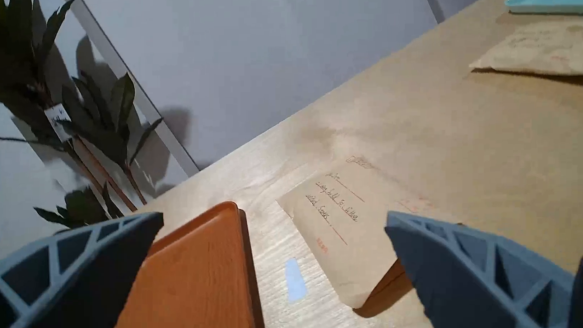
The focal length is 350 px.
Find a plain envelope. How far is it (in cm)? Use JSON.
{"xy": [349, 222], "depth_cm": 24.2}
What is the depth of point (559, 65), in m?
0.270
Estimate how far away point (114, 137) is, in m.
1.265
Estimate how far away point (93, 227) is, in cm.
8.9
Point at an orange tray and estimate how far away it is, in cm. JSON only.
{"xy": [183, 325], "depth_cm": 27.2}
